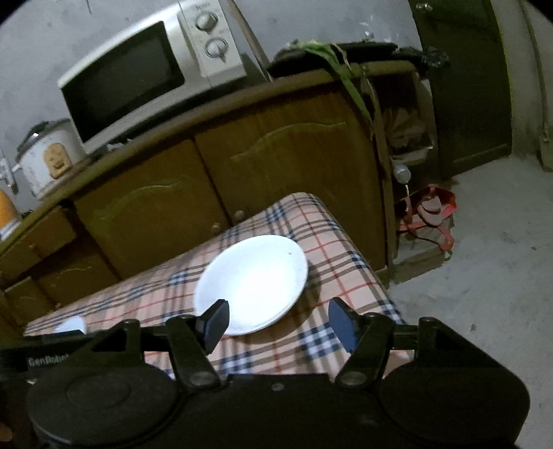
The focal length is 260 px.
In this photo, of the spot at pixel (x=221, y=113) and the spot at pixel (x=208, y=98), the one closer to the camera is the spot at pixel (x=221, y=113).
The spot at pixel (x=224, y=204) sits 562 mm from the camera.
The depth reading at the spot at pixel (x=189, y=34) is 399 mm.
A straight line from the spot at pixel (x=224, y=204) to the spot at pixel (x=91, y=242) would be 400 mm long.
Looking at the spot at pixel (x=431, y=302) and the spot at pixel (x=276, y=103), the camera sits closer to the spot at pixel (x=276, y=103).
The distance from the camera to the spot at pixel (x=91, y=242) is 570 mm.
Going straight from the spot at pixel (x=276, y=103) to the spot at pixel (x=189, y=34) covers 265 mm.
